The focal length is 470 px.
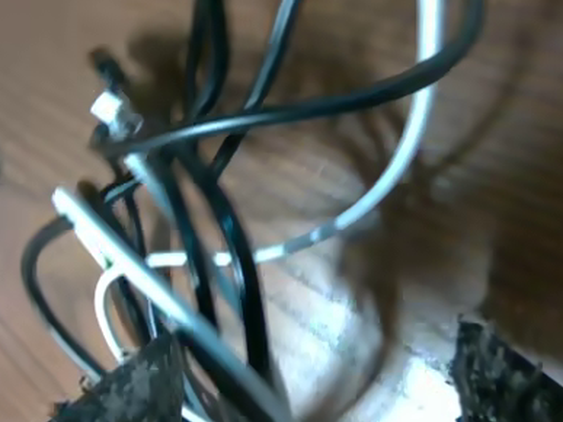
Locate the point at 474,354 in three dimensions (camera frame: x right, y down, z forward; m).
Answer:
(0.035, 0.026, 0.083)

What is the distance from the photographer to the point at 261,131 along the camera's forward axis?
5.13 inches

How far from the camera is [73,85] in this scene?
17.5 cm

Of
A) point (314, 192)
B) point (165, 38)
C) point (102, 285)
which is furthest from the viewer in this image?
point (102, 285)

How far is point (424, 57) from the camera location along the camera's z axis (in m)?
0.101

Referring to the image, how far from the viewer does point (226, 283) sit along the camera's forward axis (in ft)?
0.445

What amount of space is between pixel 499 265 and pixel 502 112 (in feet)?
0.106

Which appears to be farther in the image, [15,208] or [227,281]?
[15,208]

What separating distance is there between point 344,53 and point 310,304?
6.5 cm

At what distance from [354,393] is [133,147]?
8.2 cm

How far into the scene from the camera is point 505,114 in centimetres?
9.5

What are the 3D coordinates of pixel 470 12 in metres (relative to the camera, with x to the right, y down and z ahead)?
(0.040, -0.042, 0.096)

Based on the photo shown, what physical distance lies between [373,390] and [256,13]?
0.103m

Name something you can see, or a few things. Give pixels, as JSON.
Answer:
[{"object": "white cord", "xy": [413, 133]}]

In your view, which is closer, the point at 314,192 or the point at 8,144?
the point at 314,192

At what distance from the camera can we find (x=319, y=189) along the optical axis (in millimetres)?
122

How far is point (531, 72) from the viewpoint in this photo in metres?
0.092

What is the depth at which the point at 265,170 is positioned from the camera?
0.429ft
